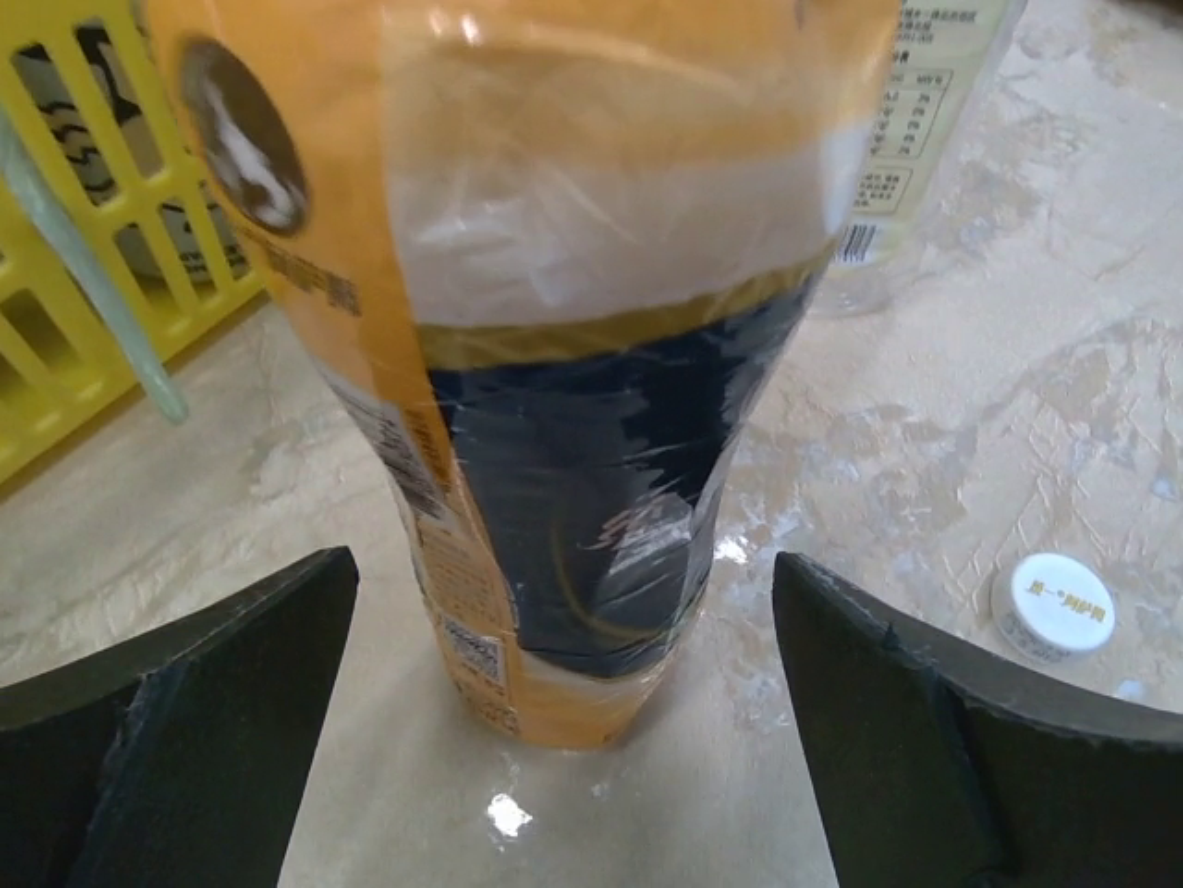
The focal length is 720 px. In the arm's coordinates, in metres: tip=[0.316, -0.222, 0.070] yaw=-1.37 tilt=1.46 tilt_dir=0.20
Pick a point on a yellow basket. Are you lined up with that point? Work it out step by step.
Yellow basket: at (84, 100)
Where the gripper would land if lowered straight down: (573, 666)
Error right in the picture ~ -0.116 m
Error up in the picture ~ 0.102 m
Picture right, in the arm's axes = (cos(yaw), sin(yaw)) = (cos(-1.37), sin(-1.37)) = (0.199, -0.980)
Picture up, in the arm's axes = (-sin(yaw), cos(yaw)) = (0.980, 0.199)
Move = error right * picture right + error up * picture up = -0.116 * (0.199, -0.980) + 0.102 * (0.980, 0.199) = (0.077, 0.134) m
Target = tip + move = (0.316, -0.222) + (0.077, 0.134) = (0.393, -0.088) m
Length of the move = sqrt(0.077**2 + 0.134**2) = 0.155 m
Lined up (within 0.02 m)? 0.155 >= 0.02, so no
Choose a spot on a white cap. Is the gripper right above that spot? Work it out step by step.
White cap: at (1054, 605)
Where the gripper would land if lowered straight down: (573, 666)
Error right in the picture ~ 0.134 m
Error up in the picture ~ 0.013 m
Picture right, in the arm's axes = (cos(yaw), sin(yaw)) = (cos(-1.37), sin(-1.37)) = (0.199, -0.980)
Picture up, in the arm's axes = (-sin(yaw), cos(yaw)) = (0.980, 0.199)
Move = error right * picture right + error up * picture up = 0.134 * (0.199, -0.980) + 0.013 * (0.980, 0.199) = (0.039, -0.129) m
Target = tip + move = (0.316, -0.222) + (0.039, -0.129) = (0.355, -0.351) m
Length of the move = sqrt(0.039**2 + (-0.129)**2) = 0.135 m
Lined up (within 0.02 m)? 0.135 >= 0.02, so no
